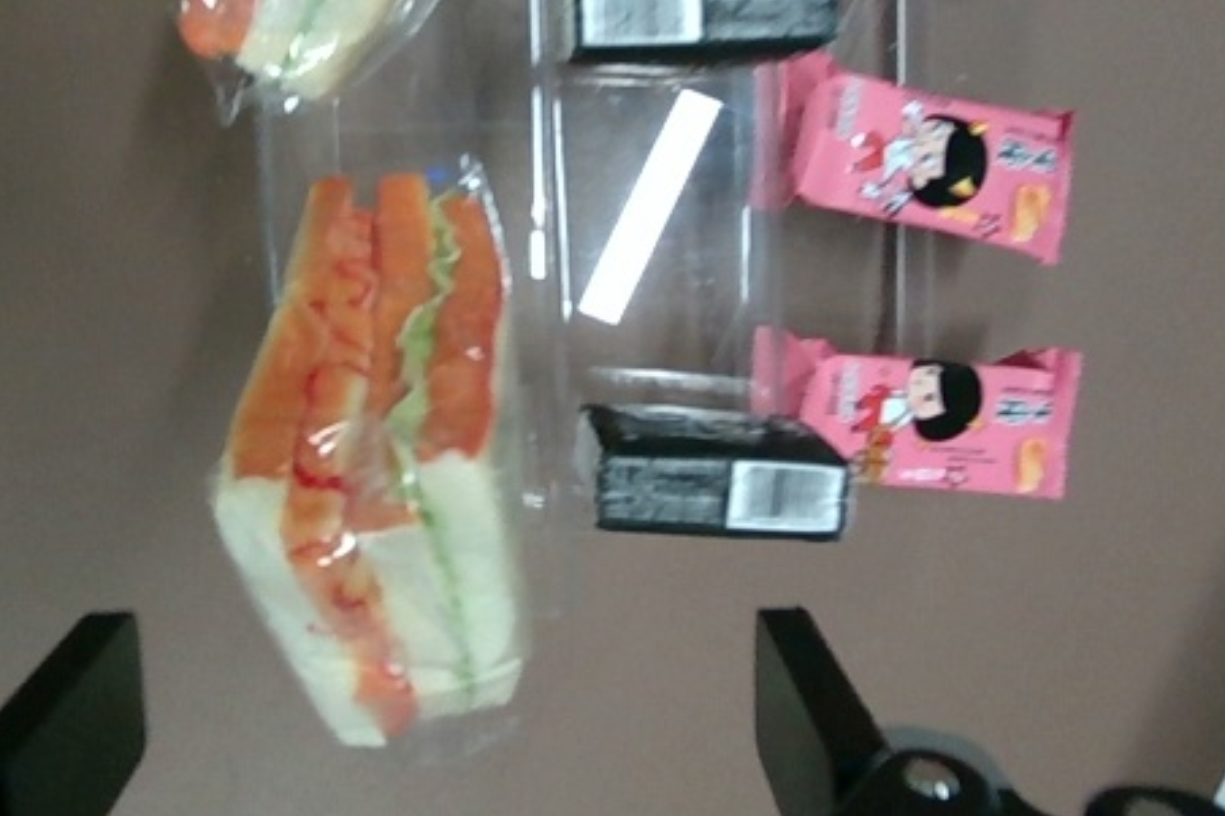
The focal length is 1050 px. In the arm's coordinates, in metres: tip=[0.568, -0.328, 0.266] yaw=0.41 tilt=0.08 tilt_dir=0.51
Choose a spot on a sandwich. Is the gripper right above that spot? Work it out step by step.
Sandwich: at (378, 492)
Where the gripper would land: (457, 540)
Gap right in the image ≈ -0.012 m
Gap up in the image ≈ 0.012 m
Image right, in the arm's axes = (cos(yaw), sin(yaw)) = (cos(0.41), sin(0.41)) = (0.917, 0.399)
Image up, in the arm's axes = (-sin(yaw), cos(yaw)) = (-0.399, 0.917)
Move = gap right × image right + gap up × image up = -0.012 × (0.917, 0.399) + 0.012 × (-0.399, 0.917) = (-0.016, 0.006) m
New position = tip + move = (0.568, -0.328) + (-0.016, 0.006) = (0.552, -0.322) m
Length of the move = √((-0.016)² + 0.006²) = 0.017 m
Lined up (within 0.02 m)? 0.017 < 0.02, so yes
